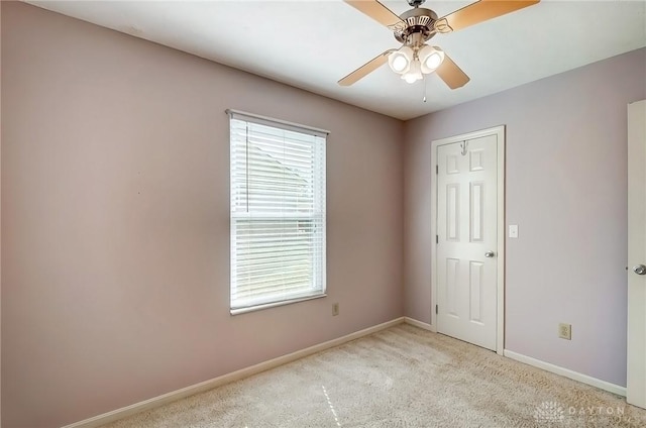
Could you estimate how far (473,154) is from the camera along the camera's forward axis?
3205 millimetres

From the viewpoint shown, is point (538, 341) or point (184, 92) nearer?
point (184, 92)

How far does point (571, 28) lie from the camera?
78.4 inches

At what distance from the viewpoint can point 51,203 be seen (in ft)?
6.03

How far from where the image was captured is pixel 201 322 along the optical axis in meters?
2.36

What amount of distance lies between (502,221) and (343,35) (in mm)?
2148

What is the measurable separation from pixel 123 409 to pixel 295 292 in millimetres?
1440

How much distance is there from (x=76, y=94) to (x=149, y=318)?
1457 millimetres

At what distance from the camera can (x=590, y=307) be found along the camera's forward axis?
2.45m

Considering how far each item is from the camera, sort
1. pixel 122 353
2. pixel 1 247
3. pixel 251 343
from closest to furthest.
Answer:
pixel 1 247
pixel 122 353
pixel 251 343

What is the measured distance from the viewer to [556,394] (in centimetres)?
230

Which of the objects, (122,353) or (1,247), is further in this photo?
(122,353)

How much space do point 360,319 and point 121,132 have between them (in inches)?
108

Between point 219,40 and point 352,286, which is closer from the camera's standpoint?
point 219,40

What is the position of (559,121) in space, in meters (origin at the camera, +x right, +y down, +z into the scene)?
(1.93, -0.75, 2.62)

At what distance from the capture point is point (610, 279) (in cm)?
236

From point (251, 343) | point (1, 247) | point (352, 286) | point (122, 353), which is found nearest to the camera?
point (1, 247)

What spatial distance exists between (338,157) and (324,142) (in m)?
0.23

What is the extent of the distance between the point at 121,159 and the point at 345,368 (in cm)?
230

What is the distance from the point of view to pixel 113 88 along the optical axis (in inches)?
79.7

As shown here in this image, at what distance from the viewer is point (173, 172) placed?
225 centimetres

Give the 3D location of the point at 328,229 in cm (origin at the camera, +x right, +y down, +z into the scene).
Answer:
(5, 15, 315)

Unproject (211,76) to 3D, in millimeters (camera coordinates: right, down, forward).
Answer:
(-840, -1038, 2426)
